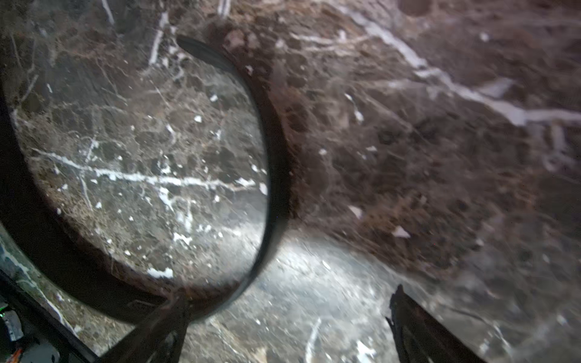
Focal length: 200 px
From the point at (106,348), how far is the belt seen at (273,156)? ~27.6 cm
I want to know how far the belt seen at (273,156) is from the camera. ~12.9 cm
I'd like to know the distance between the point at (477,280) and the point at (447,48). ~11.9 cm
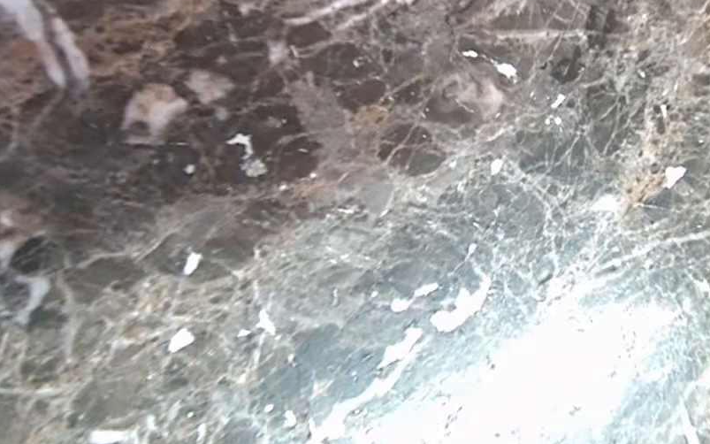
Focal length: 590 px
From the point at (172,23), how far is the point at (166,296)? ~6.9 cm
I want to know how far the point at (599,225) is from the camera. ~18.8 cm
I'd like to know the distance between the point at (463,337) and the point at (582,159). ~6.6 cm
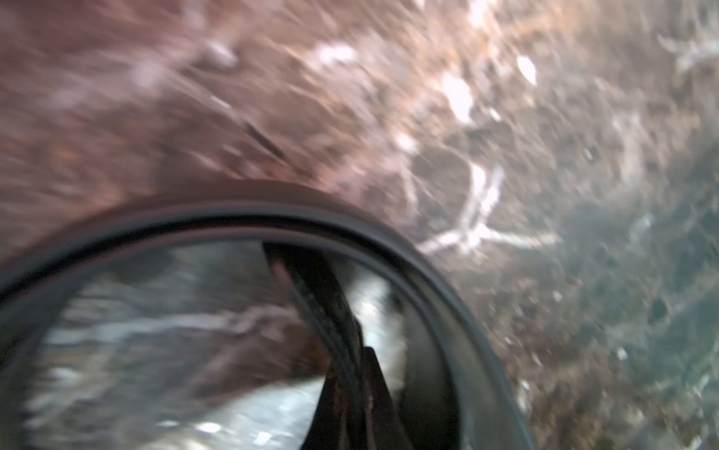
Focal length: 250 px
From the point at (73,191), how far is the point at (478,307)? ~14.1 cm
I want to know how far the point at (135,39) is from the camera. ~6.5 cm
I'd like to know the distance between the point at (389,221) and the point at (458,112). ~4.4 cm
